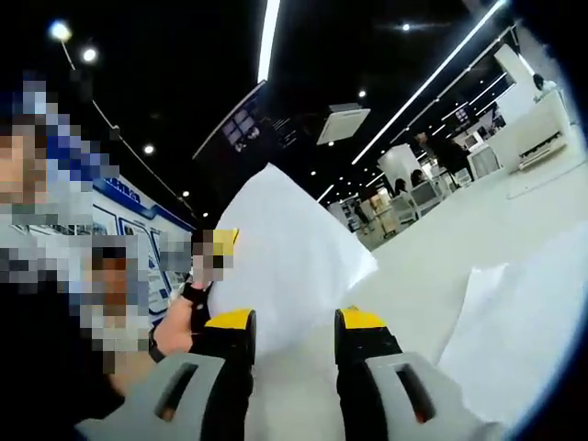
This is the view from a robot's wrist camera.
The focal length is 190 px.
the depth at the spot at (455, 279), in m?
Measured from the camera, the spot at (455, 279) is 0.168 m away.
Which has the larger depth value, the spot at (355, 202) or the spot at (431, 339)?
Out of the spot at (355, 202) and the spot at (431, 339), the one further from the camera is the spot at (355, 202).
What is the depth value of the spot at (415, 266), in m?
The spot at (415, 266) is at a depth of 0.291 m.
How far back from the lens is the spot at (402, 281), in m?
Relative to the camera, the spot at (402, 281) sits at a depth of 0.267 m.
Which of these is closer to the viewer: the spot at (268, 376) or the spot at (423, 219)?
Weighing the spot at (268, 376) against the spot at (423, 219) for camera distance, the nearer is the spot at (268, 376).
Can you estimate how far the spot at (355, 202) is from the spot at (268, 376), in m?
As the crow flies, the spot at (268, 376) to the spot at (355, 202) is 5.324 m.
